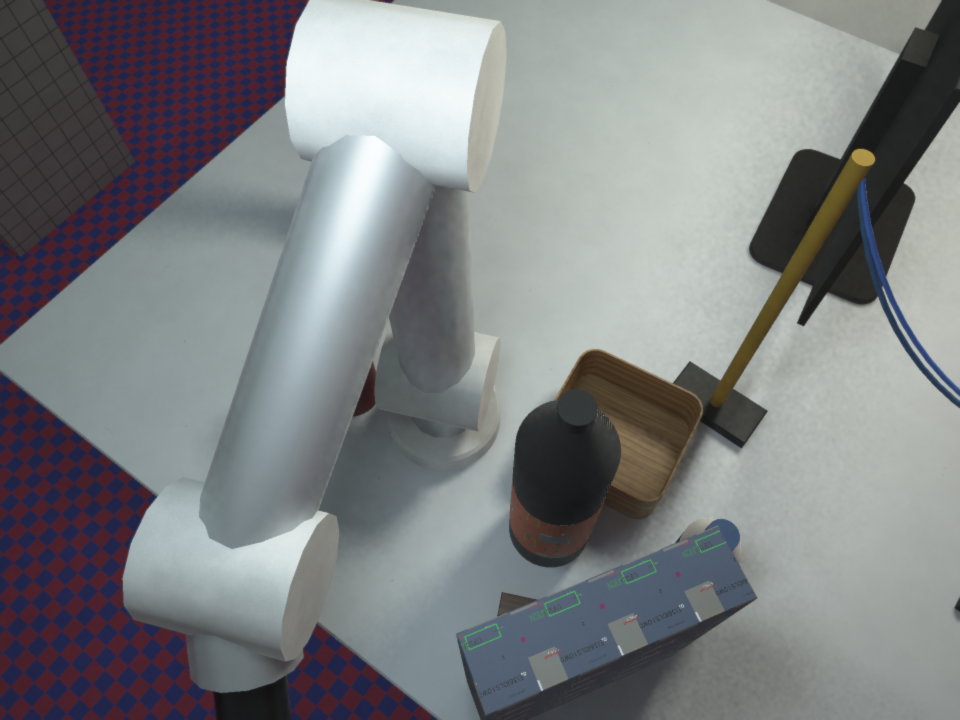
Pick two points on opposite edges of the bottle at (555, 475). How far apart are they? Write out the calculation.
Actual size ≈ 8.2 cm
Edges: (514, 458), (605, 496)
Apparent size = √((605 − 514)² + (496 − 458)²) = 99 px
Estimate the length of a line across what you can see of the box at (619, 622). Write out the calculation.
Actual size ≈ 20.2 cm
Edges: (469, 685), (743, 572)
Apparent size = √((743 − 469)² + (685 − 572)²) = 296 px
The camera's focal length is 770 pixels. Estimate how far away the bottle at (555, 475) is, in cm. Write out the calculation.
Depth = focal length × actual size / apparent size = 770 × 8.2 / 99 = 63.8 cm
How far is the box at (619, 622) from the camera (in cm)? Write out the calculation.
Depth = focal length × actual size / apparent size = 770 × 20.2 / 296 = 52.5 cm
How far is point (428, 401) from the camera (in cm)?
76.6
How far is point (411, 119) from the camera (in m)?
0.428
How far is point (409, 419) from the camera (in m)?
0.872
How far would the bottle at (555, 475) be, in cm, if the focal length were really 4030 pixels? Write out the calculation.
Depth = focal length × actual size / apparent size = 4030 × 8.2 / 99 = 333.8 cm
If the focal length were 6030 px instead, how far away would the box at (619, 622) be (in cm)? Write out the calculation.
Depth = focal length × actual size / apparent size = 6030 × 20.2 / 296 = 411.5 cm
